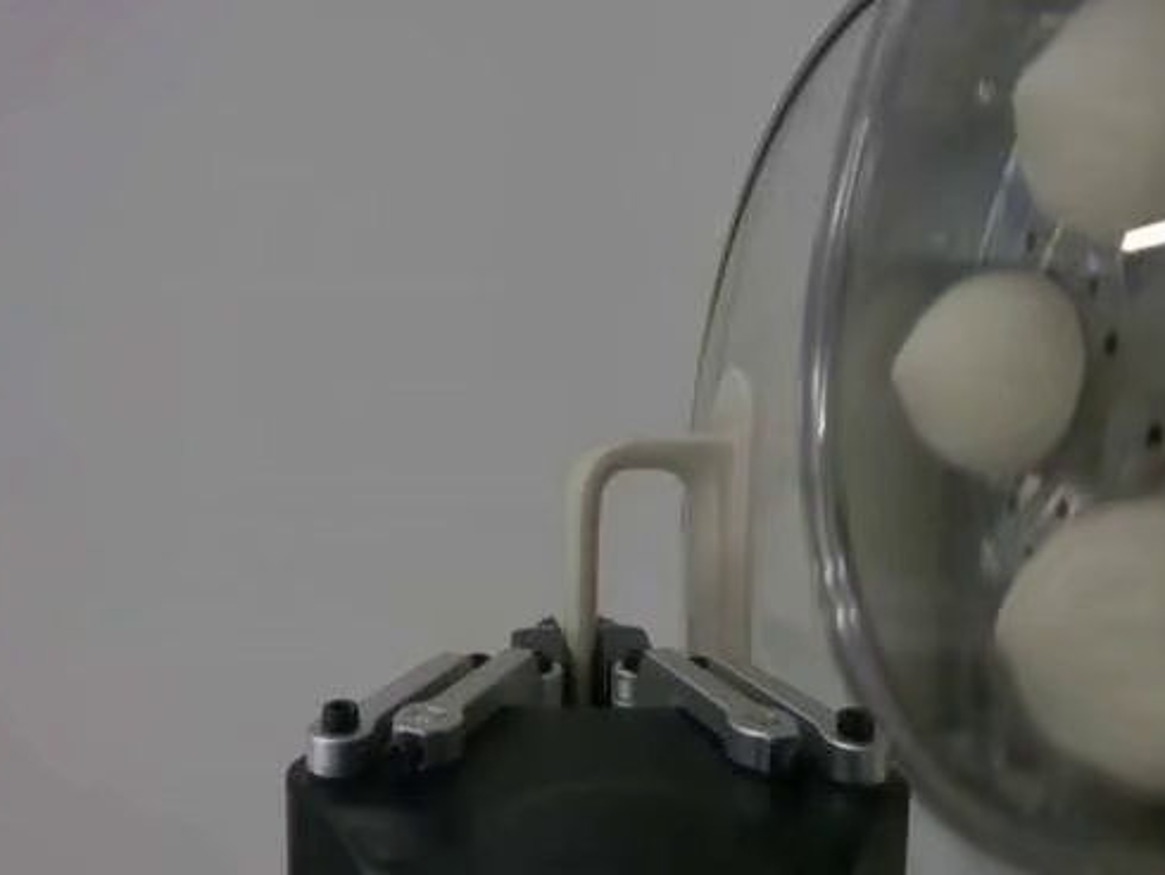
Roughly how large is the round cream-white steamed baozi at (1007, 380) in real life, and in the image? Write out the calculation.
Physical size ≈ 6.5 cm
Opposite edges: (932, 306), (1062, 435)
Size in pixels = √((1062 − 932)² + (435 − 306)²) = 183 px
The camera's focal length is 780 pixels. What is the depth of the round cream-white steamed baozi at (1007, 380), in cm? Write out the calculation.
Distance = focal length × physical size / size in pixels = 780 × 6.5 / 183 = 27.7 cm
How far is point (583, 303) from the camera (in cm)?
55.9
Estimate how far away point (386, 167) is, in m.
0.566
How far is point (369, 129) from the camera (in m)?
0.566
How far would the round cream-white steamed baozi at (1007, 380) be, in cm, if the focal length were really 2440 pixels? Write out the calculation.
Distance = focal length × physical size / size in pixels = 2440 × 6.5 / 183 = 86.7 cm
